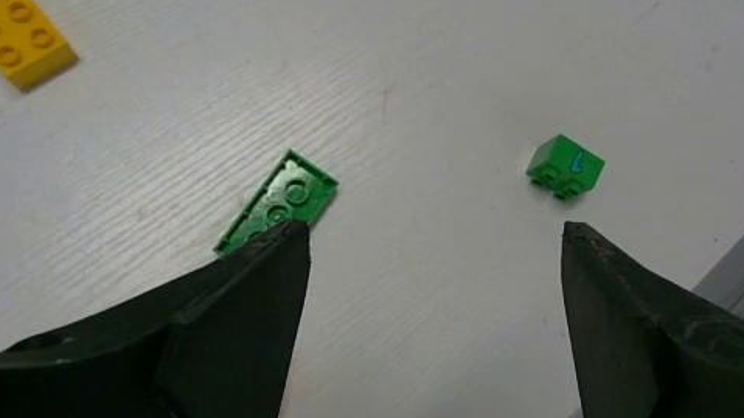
To set a sponge in the same half of the image as the lime-yellow brick near (11, 28), should the robot put it in the left or right half?

left

Taking the gripper as zero, is the small green brick near (564, 168)'s sideways error toward the camera's right or left?

right

Would the lime-yellow brick near (11, 28) mostly fit inside a crop of the image's left half?

yes

If someone looks at a mirrored copy of this photo, which side, right or left, should they search for the small green brick near (564, 168)?

left

Taking the top-left corner as the origin, which would have the minimum y pixel coordinate, the small green brick near (564, 168) or the lime-yellow brick near (11, 28)?

the lime-yellow brick

